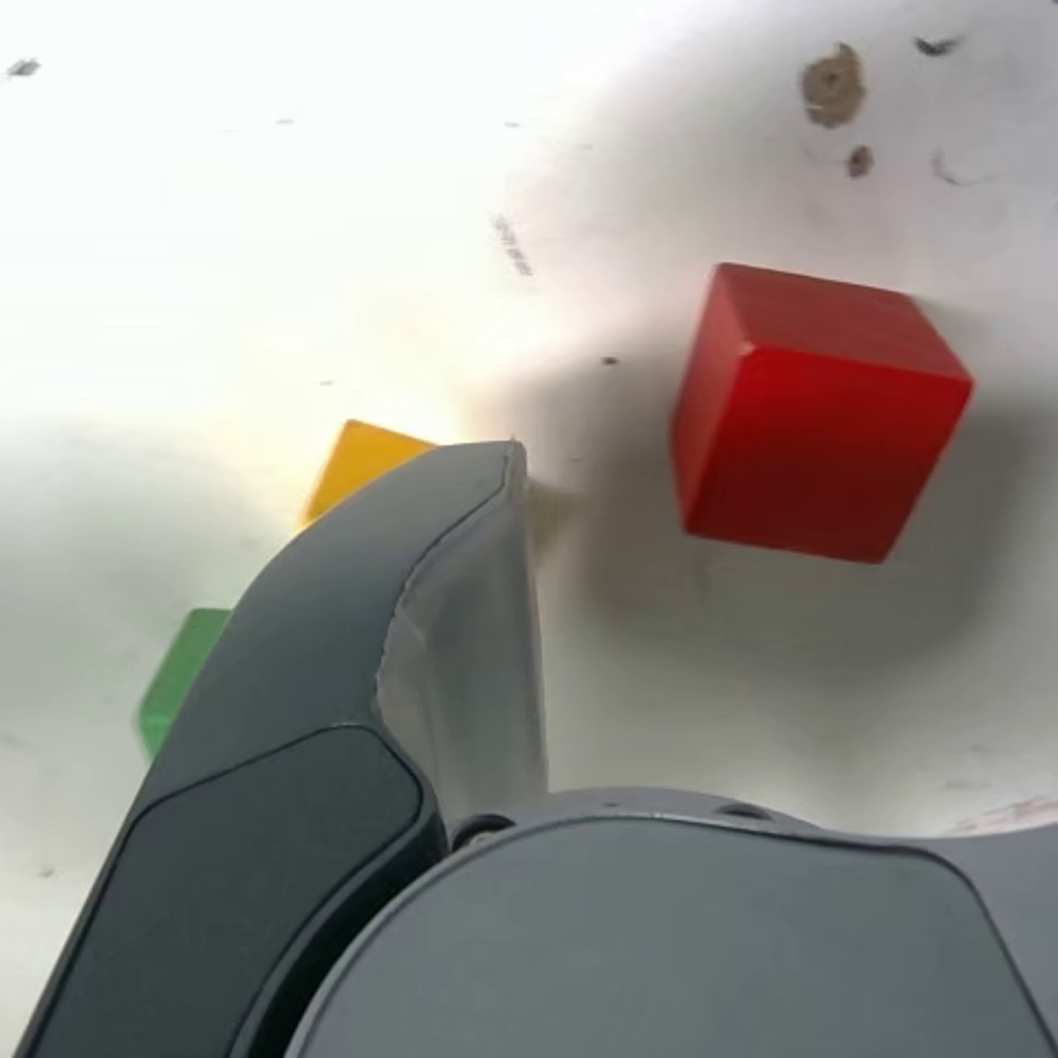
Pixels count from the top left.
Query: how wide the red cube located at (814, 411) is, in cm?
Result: 5.1
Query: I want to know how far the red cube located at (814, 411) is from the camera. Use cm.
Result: 14.5
